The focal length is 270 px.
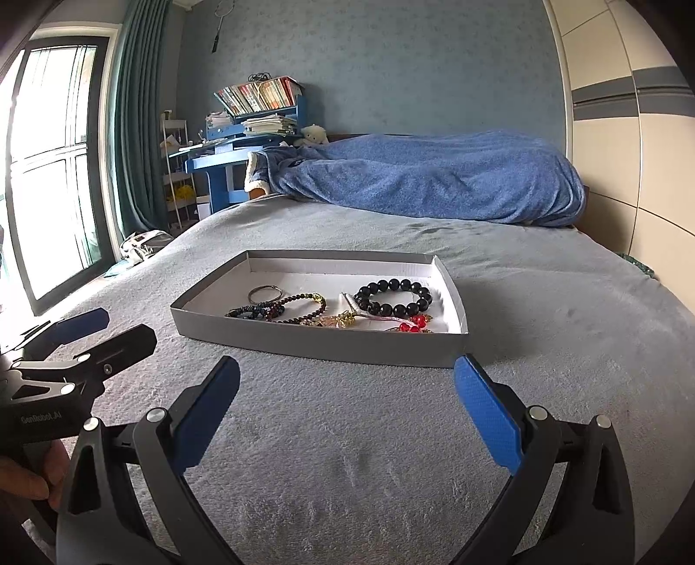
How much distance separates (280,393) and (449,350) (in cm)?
13.8

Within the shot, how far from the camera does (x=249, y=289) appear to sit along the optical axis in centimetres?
35.1

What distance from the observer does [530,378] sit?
183 mm

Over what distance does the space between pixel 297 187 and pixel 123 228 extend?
1413 mm

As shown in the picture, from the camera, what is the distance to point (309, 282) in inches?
14.53

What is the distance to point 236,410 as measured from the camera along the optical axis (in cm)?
17.1

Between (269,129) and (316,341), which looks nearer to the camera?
(316,341)

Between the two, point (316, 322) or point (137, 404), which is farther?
point (316, 322)

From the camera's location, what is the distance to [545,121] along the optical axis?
3.892 ft

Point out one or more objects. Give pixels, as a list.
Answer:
- black bead bracelet [393,297]

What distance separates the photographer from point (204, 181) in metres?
1.842

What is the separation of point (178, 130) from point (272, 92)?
93.4cm

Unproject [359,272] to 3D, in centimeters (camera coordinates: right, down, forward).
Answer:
(2.2, -1.8, 38.0)

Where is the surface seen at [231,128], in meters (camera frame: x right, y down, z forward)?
(-0.778, -1.078, 1.505)

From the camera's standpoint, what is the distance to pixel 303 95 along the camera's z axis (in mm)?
1489

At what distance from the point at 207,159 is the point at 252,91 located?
22.07 inches

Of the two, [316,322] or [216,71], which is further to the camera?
[216,71]

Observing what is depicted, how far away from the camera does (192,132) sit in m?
1.729
